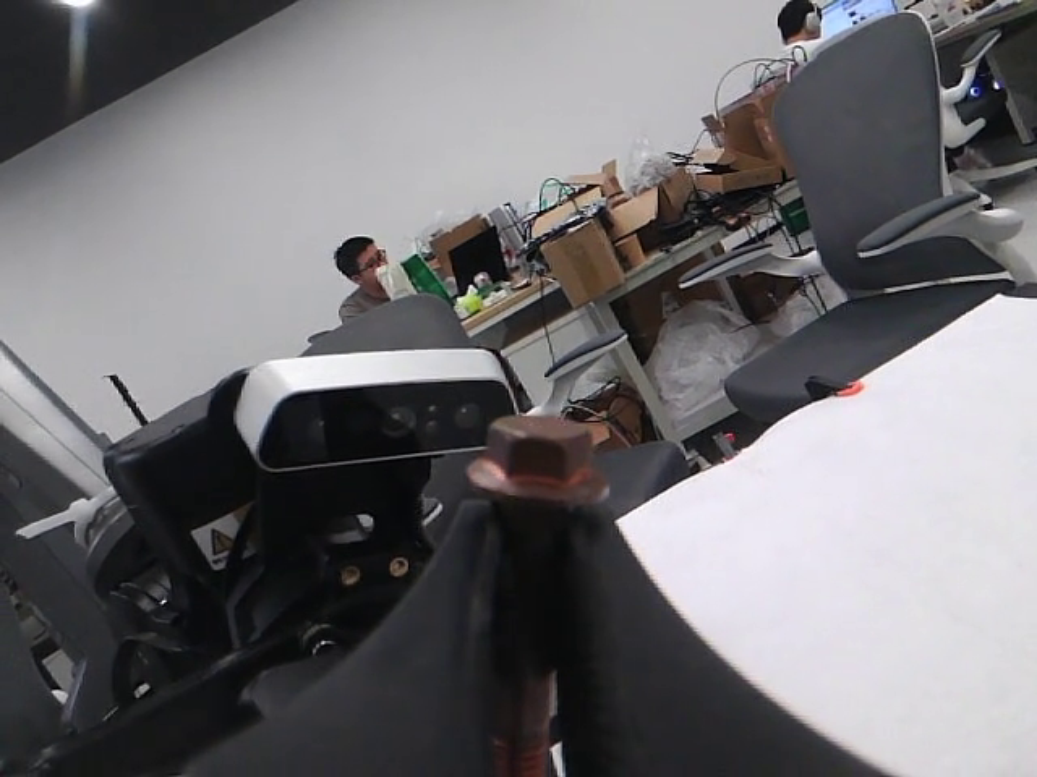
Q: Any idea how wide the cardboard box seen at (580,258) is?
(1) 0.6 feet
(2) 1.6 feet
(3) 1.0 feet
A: 1
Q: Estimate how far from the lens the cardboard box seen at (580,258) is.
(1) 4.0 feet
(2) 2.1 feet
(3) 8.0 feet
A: 3
